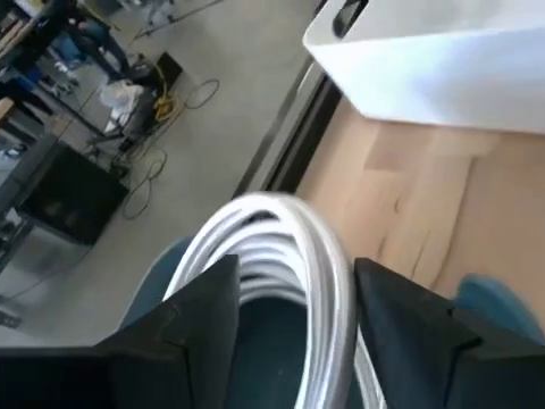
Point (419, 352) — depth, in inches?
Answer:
2.7 in
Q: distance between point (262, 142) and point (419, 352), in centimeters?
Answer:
197.6 cm
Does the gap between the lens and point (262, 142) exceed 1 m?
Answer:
yes
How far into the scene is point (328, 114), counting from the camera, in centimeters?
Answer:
33.7 cm
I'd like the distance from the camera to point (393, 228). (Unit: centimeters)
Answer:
24.3 cm
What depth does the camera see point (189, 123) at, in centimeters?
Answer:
266.5 cm
